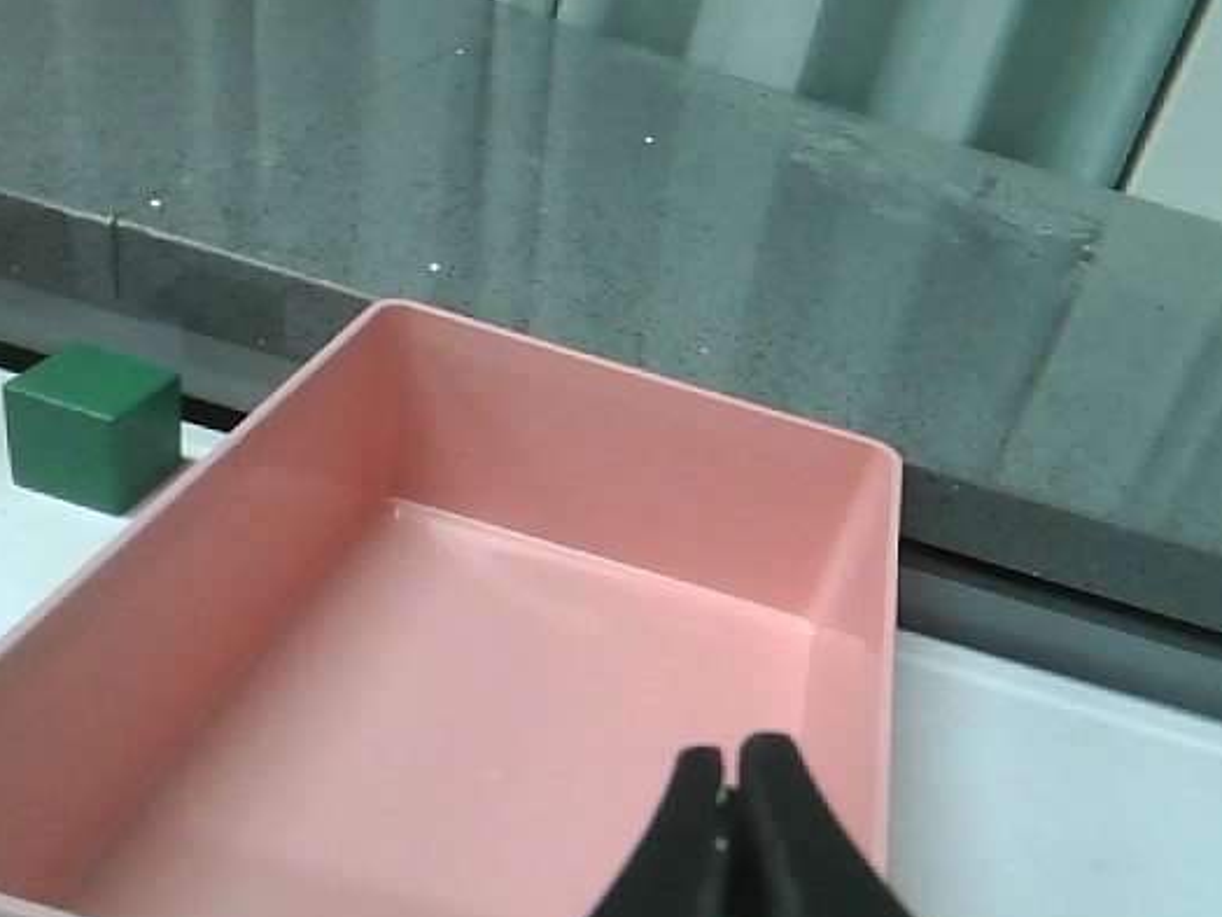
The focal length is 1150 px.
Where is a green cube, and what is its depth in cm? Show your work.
Pixel: (89, 414)
Edges: (90, 344), (90, 507)
Size in pixels = 507 - 344 = 163 px
Physical size: about 7.3 cm
Depth = focal length * physical size / size in pixels = 1150 * 7.3 / 163 = 51.5 cm
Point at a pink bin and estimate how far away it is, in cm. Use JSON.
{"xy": [339, 738], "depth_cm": 42.4}
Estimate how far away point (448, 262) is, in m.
0.571
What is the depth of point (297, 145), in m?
0.644
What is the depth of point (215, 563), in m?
0.395
